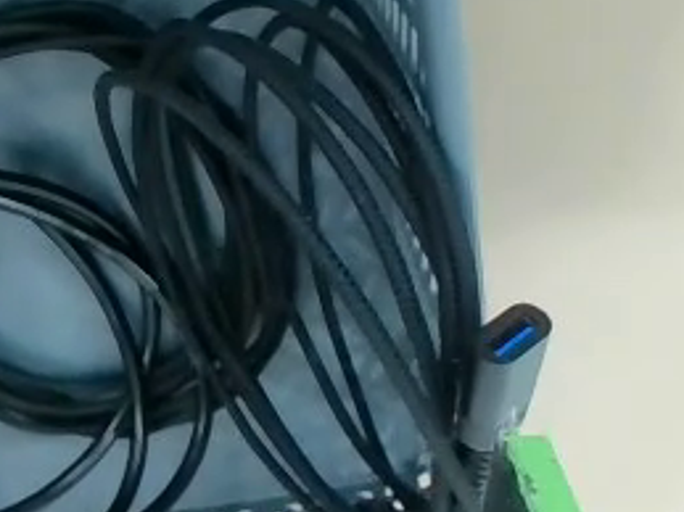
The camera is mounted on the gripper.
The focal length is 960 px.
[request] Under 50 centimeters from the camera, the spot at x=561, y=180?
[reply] Yep
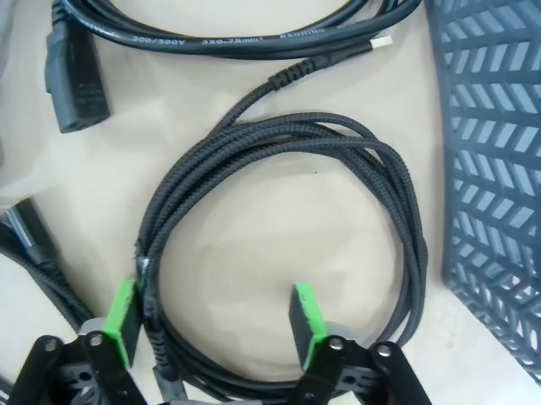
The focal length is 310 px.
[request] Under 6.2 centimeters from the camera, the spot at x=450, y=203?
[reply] Nope
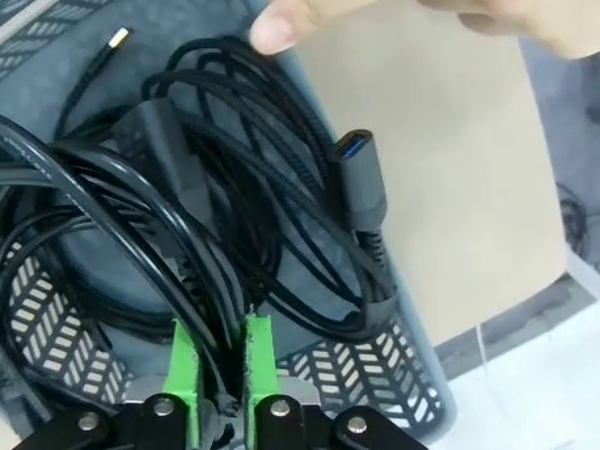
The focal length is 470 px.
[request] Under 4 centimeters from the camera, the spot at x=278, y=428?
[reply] Nope
